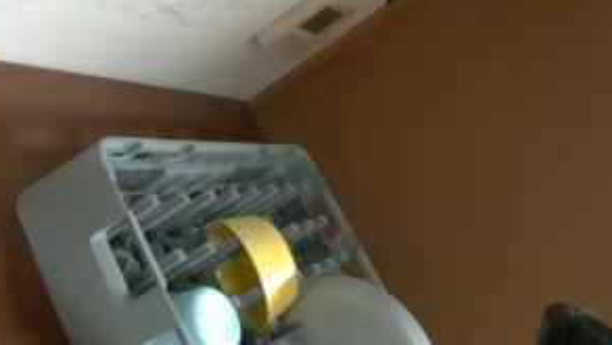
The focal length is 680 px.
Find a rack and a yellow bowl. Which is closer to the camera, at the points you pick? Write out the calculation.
Rack: pixel (120, 210), depth ~ 54.6 cm
Yellow bowl: pixel (260, 268), depth ~ 65.2 cm
Depths: 54.6 < 65.2
Closer: rack
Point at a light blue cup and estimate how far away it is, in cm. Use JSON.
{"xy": [203, 308], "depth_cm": 54.4}
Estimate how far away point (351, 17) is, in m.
1.080
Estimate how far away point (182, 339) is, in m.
0.515
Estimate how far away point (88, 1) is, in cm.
67.9
